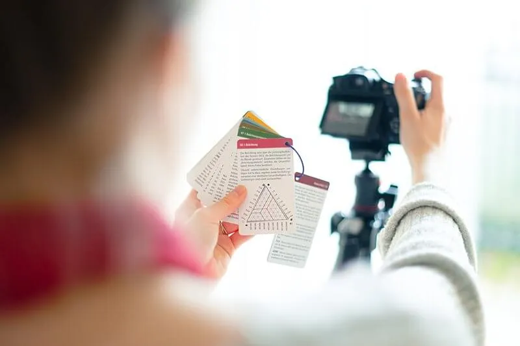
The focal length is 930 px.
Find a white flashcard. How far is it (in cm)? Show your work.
Location: (266, 186)
Edges: (264, 139), (268, 233)
Span in the image = √((268 - 264)² + (233 - 139)²) = 94 px
Physical span ≈ 10.3 cm
Depth = focal length × physical span / span in the image = 930 × 10.3 / 94 = 101.9 cm
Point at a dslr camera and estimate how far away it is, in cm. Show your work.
Location: (365, 111)
Edges: (343, 137), (413, 79)
Span in the image = √((413 - 343)² + (137 - 79)²) = 91 px
Physical span ≈ 11.9 cm
Depth = focal length × physical span / span in the image = 930 × 11.9 / 91 = 121.6 cm
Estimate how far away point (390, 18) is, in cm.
150.2
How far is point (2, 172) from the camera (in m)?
0.680
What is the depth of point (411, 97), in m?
1.146
